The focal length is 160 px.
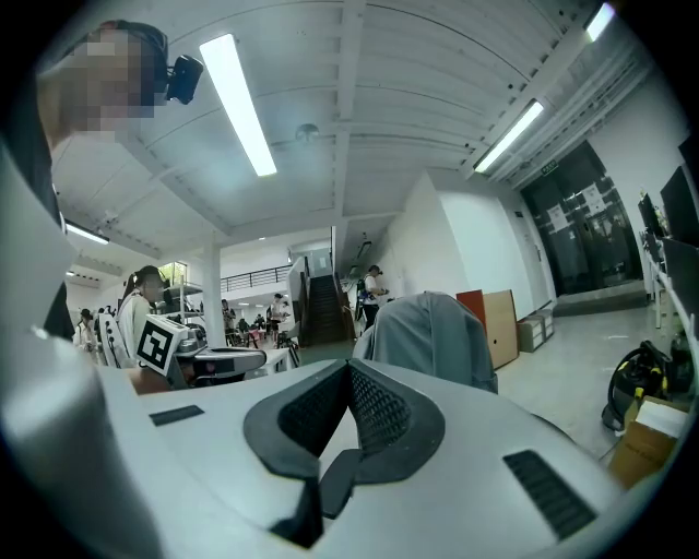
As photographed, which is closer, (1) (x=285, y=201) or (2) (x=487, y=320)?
(2) (x=487, y=320)

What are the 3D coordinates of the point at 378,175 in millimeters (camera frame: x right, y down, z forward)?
(469, -1552, 2207)

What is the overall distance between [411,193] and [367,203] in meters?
0.813

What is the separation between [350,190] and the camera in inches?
97.30

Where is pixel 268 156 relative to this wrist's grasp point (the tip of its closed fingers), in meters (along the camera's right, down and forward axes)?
(-0.680, -1.121, 1.057)

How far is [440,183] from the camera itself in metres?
2.054

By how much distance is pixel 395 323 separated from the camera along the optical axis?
631 millimetres

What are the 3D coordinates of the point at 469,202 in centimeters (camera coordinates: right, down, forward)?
(185.6, -116.4, 204.1)

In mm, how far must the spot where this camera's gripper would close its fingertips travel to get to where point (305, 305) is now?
6131

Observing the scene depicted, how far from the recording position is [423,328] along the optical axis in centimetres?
60.5

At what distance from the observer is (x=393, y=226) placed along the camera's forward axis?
361.2 centimetres

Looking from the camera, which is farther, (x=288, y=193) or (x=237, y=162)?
(x=288, y=193)

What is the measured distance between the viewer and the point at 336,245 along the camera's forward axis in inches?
158.47

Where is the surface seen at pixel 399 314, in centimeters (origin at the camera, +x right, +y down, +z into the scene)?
(21.2, 14.7, 64.4)

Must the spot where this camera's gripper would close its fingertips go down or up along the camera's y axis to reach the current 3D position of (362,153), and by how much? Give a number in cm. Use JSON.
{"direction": "up", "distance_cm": 163.2}

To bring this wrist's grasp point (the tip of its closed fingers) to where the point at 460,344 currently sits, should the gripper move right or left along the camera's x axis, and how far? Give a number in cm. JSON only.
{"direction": "right", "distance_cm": 42.3}

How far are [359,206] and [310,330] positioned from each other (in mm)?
3963

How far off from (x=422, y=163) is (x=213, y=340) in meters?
4.336

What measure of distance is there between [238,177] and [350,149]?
143.6 cm

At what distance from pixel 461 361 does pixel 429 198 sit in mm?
2412

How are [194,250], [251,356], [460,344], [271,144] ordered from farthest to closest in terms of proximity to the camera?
[194,250] → [271,144] → [460,344] → [251,356]

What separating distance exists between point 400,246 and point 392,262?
2.130 feet

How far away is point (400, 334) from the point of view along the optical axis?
615 mm

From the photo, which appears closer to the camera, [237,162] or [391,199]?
[237,162]

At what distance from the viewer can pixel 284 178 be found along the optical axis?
1.939 m

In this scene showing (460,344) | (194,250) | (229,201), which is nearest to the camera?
(460,344)

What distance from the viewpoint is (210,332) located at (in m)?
2.253
